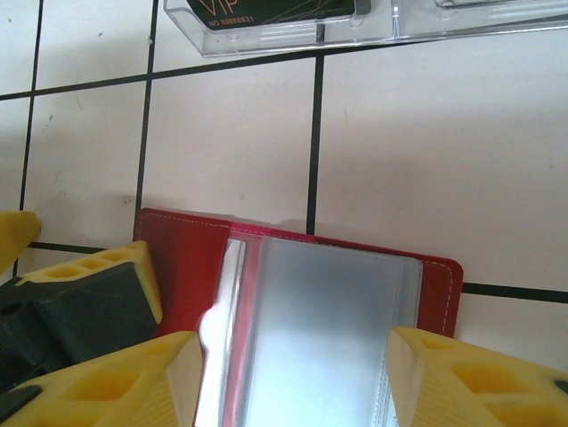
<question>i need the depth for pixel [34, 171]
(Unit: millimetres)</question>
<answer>230 mm</answer>
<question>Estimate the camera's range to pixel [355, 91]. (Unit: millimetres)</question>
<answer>155 mm</answer>
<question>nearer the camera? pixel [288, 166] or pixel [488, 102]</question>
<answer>Pixel [488, 102]</answer>
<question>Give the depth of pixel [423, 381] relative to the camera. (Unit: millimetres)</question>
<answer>69 mm</answer>
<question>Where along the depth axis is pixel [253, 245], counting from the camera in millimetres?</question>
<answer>165 mm</answer>
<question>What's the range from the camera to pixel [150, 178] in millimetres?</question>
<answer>193 mm</answer>
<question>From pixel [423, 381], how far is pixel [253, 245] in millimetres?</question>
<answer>107 mm</answer>
